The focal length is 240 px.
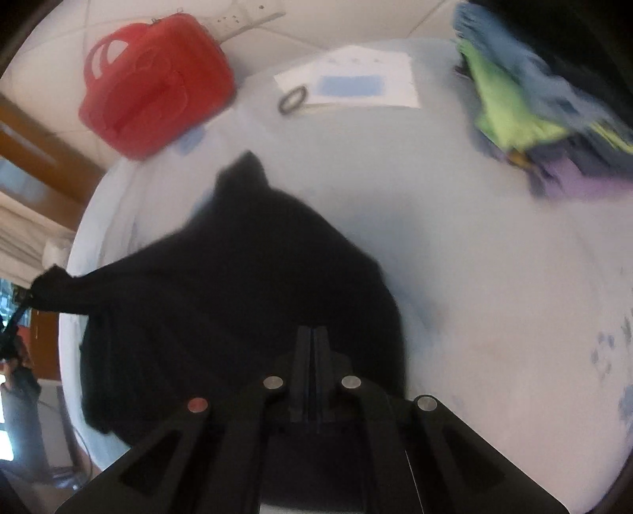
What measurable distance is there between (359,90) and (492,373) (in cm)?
34.1

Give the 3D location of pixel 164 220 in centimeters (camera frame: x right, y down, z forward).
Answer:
(-22.5, -7.5, 31.6)

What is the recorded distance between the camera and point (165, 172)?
0.369m

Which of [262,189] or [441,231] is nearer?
[441,231]

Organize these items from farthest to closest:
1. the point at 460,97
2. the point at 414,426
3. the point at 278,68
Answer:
the point at 278,68
the point at 460,97
the point at 414,426

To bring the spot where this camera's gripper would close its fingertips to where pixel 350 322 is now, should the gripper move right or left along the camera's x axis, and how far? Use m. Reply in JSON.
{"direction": "right", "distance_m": 0.026}

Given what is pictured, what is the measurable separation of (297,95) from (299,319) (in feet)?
1.056

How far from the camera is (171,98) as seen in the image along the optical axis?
25.6cm

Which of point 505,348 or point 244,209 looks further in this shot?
point 244,209

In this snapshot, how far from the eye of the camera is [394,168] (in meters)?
0.206

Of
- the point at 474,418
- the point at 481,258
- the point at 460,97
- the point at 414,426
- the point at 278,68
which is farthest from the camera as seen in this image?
the point at 278,68

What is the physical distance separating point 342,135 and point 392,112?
0.066 meters

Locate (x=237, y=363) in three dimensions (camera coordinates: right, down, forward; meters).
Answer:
(-0.060, 0.075, 0.177)

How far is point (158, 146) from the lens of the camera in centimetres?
34.2

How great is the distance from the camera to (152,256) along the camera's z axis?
255mm

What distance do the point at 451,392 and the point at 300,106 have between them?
368 mm

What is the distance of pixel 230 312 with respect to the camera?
19.8 centimetres

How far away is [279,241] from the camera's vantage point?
0.214 meters

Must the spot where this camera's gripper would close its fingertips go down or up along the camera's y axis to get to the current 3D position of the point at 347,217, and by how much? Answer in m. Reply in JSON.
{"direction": "up", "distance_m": 0.082}

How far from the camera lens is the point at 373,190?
8.15 inches

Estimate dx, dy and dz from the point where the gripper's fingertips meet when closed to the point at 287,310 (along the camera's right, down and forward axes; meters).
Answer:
(-0.020, -0.005, 0.056)

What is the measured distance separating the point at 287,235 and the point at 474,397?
0.203m

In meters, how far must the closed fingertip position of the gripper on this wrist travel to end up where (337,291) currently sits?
0.060

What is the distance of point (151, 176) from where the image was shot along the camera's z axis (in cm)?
39.3

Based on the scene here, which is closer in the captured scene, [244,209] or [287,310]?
[287,310]

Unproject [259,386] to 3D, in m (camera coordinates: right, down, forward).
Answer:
(-0.019, 0.041, 0.077)

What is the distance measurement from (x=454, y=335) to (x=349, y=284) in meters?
0.089
